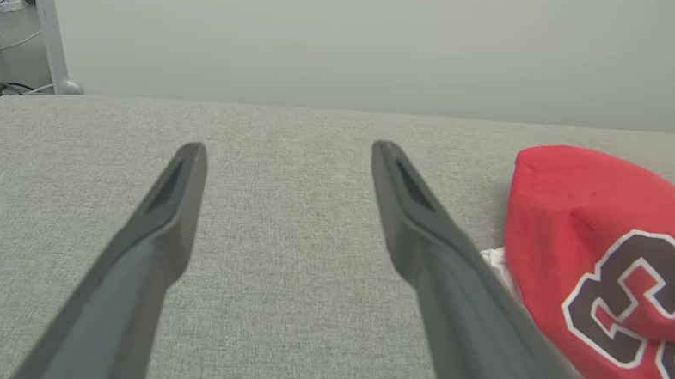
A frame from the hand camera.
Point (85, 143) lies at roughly 12.9 inches from the camera.
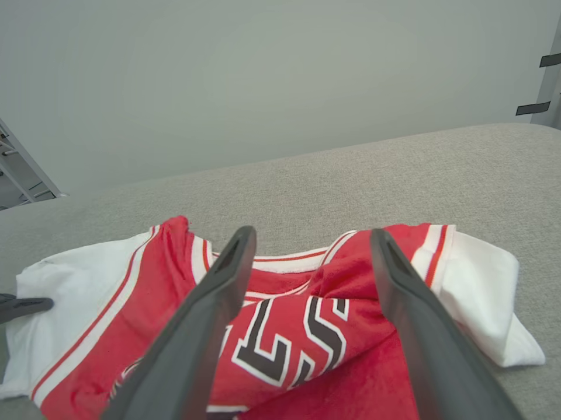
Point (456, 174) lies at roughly 11.9 inches from the camera.
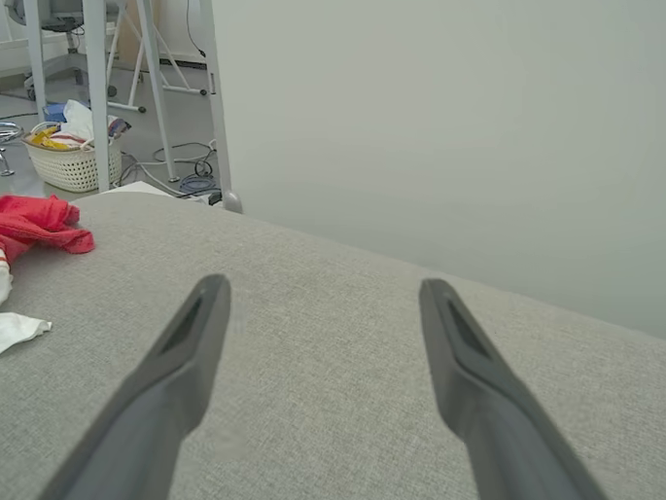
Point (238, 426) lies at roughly 11.1 inches from the camera.
